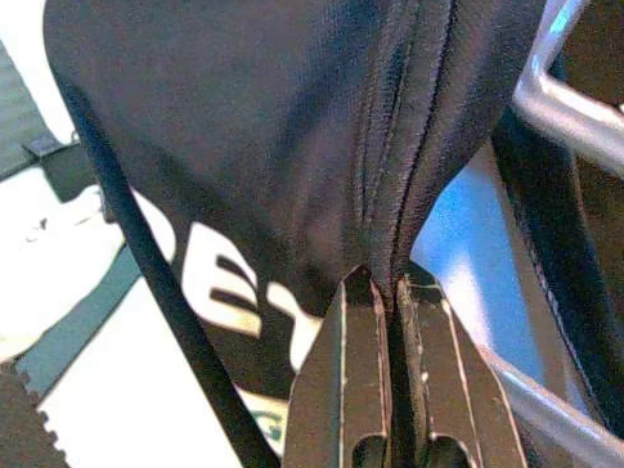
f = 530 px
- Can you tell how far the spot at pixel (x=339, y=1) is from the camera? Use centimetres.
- 10.0 centimetres
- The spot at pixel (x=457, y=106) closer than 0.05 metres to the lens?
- No
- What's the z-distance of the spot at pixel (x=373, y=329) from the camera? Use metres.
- 0.080 metres
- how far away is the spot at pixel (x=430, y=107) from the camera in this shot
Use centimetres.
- 8.3 centimetres
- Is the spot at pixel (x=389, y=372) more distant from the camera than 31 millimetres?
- Yes
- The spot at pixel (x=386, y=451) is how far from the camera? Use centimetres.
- 6.7 centimetres
